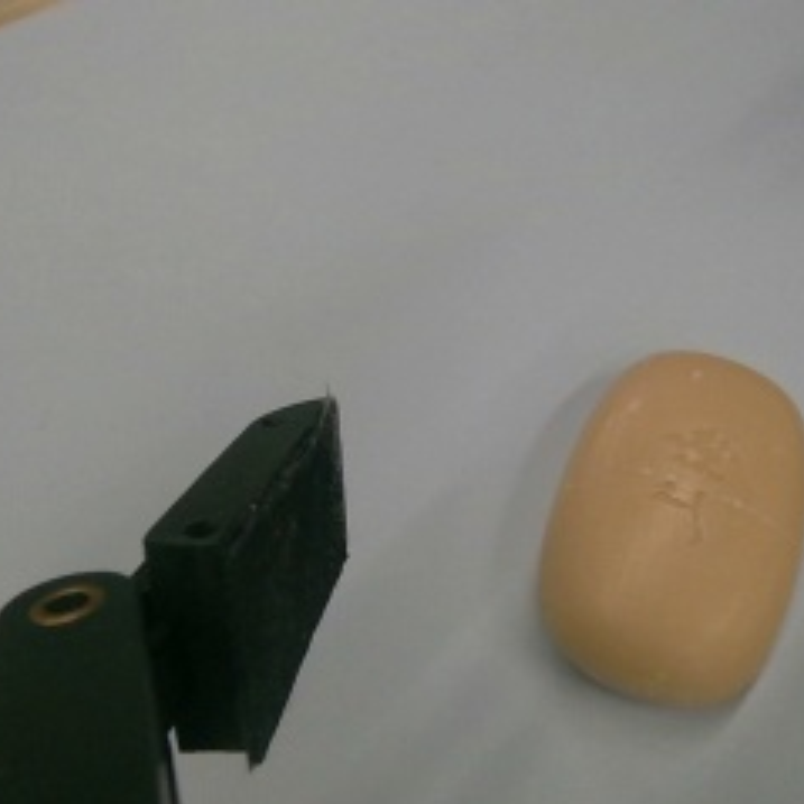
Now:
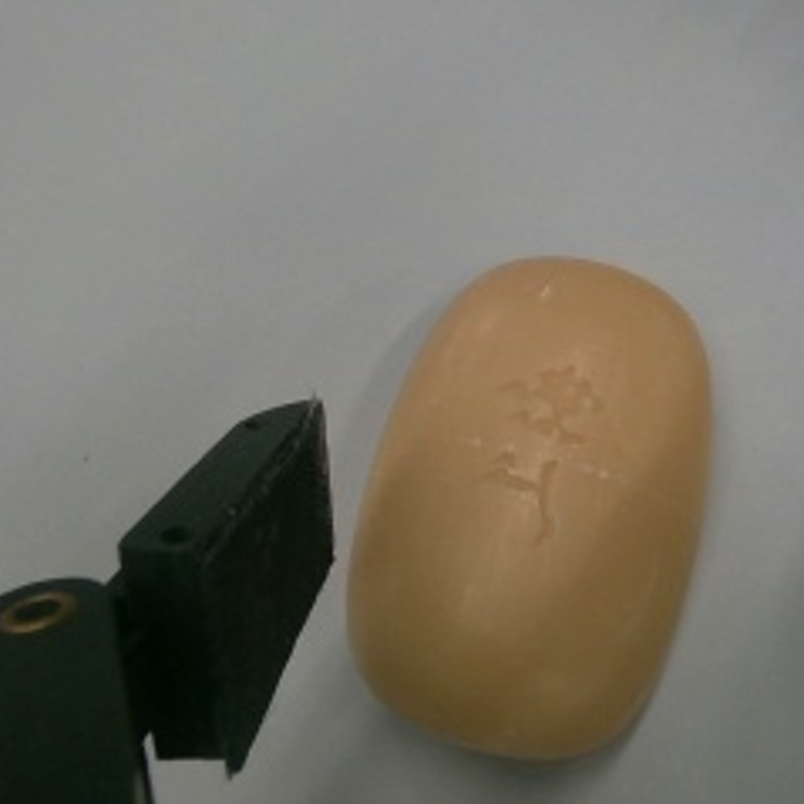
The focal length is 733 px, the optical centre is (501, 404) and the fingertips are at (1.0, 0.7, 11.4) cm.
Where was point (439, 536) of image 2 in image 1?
[617, 532]
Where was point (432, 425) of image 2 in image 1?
[612, 456]
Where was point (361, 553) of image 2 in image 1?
[552, 540]
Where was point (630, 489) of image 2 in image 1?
[756, 517]
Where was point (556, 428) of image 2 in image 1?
[705, 469]
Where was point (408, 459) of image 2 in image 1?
[594, 477]
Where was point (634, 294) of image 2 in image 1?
[758, 384]
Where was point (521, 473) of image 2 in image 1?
[680, 496]
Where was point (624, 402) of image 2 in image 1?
[752, 456]
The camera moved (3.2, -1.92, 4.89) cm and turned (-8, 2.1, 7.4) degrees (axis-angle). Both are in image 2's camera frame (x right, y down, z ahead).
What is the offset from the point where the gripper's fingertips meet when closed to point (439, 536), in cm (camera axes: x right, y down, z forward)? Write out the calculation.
Same point in image 1: (617, 532)
Lens distortion: small
Corrected for the turn = (617, 532) rotated by (8, -2.1, -7.4) degrees = (597, 414)
Disparity in x = 597 - 439 = 158 px
Pixels from centre = 597 - 501 = 96 px
Depth = (focal length · move right - pixels from centre · move ahead) / disparity = (733 · 3.2 - 96 · 4.89) / 158 = (2345.6 - 469.44) / 158 = 1876.16 / 158 = 11.9 cm
Right of the camera = (x - centre x) · depth / focal length = (439 - 501) · 11.9 / 733 = -1.0 cm
Down from the camera = (y - centre y) · depth / focal length = (536 - 404) · 11.9 / 733 = 2.1 cm
From the fingertips = (right, down, depth) - fingertips = (-1.0, 2.1, 11.9) - (1.0, 0.7, 11.4) = (-2.0, 1.4, 0.5) cm
Between the fingers? maybe
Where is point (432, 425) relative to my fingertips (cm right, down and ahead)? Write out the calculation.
Same point in image 1: (612, 456)
Lens distortion: small
Corrected for the turn = (612, 456) rotated by (8, -2.1, -7.4) degrees = (584, 341)
Disparity in x = 584 - 432 = 152 px
Pixels from centre = 584 - 501 = 83 px
Depth = (focal length · move right - pixels from centre · move ahead) / disparity = (733 · 3.2 - 83 · 4.89) / 152 = (2345.6 - 405.87) / 152 = 1939.73 / 152 = 12.8 cm
Right of the camera = (x - centre x) · depth / focal length = (432 - 501) · 12.8 / 733 = -1.2 cm
Down from the camera = (y - centre y) · depth / focal length = (425 - 404) · 12.8 / 733 = 0.4 cm
From the fingertips = (right, down, depth) - fingertips = (-1.2, 0.4, 12.8) - (1.0, 0.7, 11.4) = (-2.2, -0.3, 1.4) cm
Between the fingers? maybe
